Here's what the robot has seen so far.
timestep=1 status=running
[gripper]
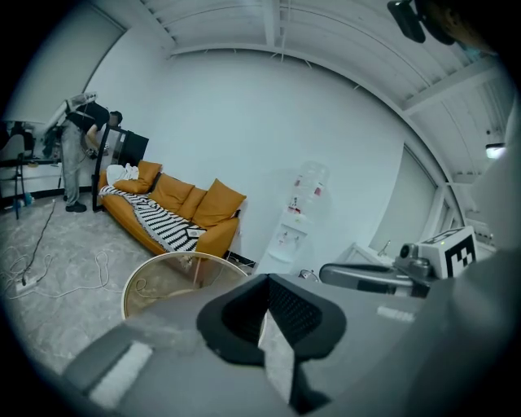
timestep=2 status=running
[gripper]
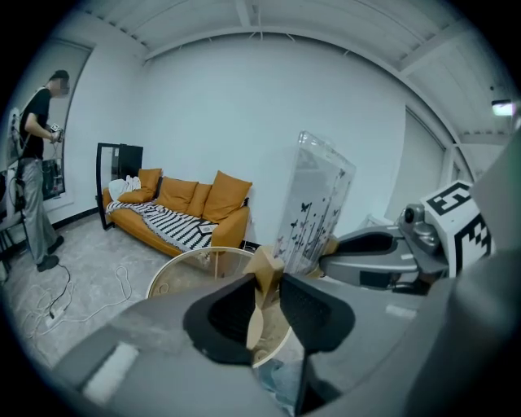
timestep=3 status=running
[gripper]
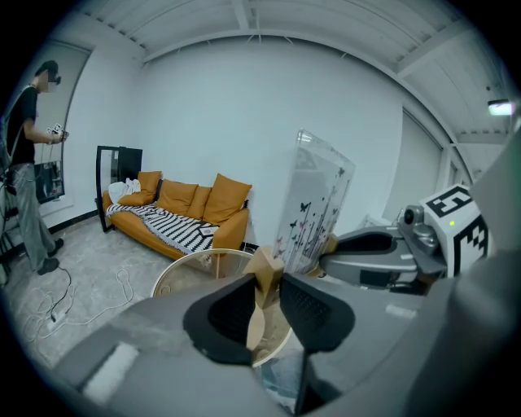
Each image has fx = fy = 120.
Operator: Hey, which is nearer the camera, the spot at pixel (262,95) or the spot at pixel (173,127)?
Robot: The spot at pixel (262,95)
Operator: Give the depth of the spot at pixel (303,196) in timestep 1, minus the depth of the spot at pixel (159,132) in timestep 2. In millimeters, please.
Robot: -200mm
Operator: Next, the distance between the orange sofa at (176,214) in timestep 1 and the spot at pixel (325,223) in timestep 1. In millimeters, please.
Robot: 1497mm
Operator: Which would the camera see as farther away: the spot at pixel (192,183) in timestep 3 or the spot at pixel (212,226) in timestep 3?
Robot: The spot at pixel (192,183) in timestep 3
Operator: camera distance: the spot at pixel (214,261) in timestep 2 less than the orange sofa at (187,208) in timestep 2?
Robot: Yes
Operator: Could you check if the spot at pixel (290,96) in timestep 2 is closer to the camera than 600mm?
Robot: No
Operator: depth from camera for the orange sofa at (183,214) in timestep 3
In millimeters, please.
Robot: 1078mm
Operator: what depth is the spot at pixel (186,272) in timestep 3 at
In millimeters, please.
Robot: 570mm
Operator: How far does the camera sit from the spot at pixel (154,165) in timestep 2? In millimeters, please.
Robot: 1269mm
